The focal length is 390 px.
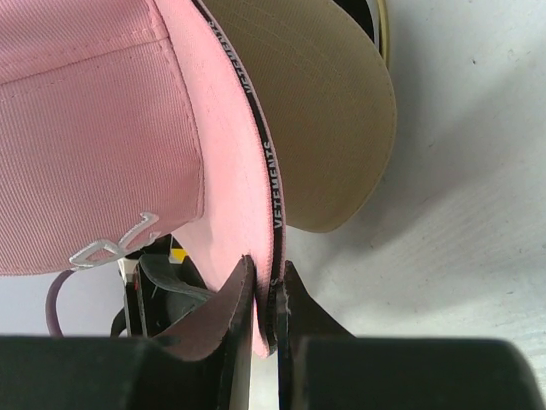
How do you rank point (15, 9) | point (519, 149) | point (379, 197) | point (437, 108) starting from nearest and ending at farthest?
point (15, 9)
point (519, 149)
point (437, 108)
point (379, 197)

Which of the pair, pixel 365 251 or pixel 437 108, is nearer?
pixel 437 108

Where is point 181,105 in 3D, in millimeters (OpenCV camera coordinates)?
(-35, -38, 152)

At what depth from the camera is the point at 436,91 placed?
185mm

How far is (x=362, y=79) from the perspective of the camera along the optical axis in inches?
6.43

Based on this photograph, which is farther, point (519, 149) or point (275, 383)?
point (275, 383)

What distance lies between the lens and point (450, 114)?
18.0 cm

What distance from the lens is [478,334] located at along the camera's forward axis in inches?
7.51

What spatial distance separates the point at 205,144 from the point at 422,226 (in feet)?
0.414

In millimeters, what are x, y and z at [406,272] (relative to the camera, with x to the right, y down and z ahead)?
(80, 40, 230)

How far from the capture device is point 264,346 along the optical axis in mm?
122

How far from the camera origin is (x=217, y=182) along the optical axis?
6.28 inches

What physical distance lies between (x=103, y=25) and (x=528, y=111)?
15.8 cm

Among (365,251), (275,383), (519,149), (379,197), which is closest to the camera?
(519,149)

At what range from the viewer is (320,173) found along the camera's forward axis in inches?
6.94

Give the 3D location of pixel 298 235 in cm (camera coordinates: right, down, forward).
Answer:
(2.3, 2.7, 34.5)

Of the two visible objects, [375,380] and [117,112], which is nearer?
[375,380]

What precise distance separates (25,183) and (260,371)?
472 millimetres

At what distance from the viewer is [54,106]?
135 millimetres

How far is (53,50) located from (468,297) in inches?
8.08

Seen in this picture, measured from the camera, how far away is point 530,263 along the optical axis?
0.522 feet

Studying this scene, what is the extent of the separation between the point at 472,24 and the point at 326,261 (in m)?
0.196

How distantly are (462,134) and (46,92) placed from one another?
167 mm
